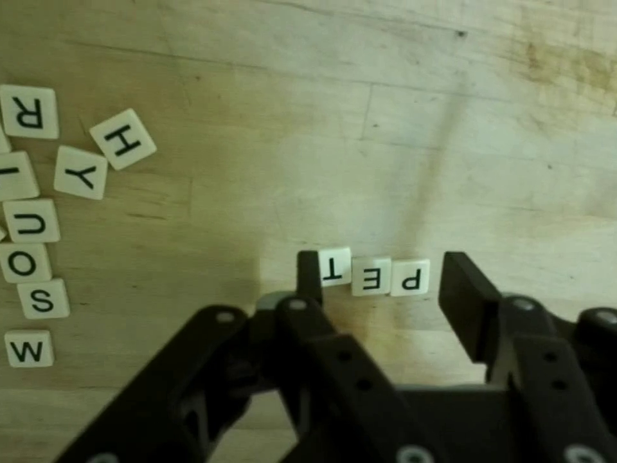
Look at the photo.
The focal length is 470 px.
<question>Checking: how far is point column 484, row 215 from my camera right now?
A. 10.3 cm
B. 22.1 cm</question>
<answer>B</answer>
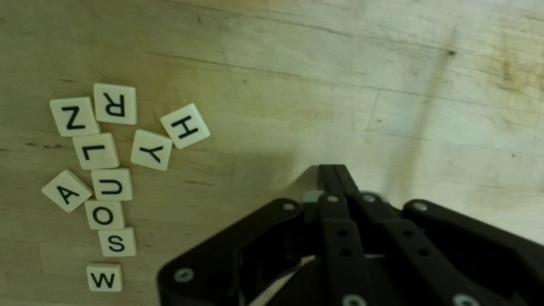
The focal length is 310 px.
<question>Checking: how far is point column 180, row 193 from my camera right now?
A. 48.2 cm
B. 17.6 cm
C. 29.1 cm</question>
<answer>B</answer>
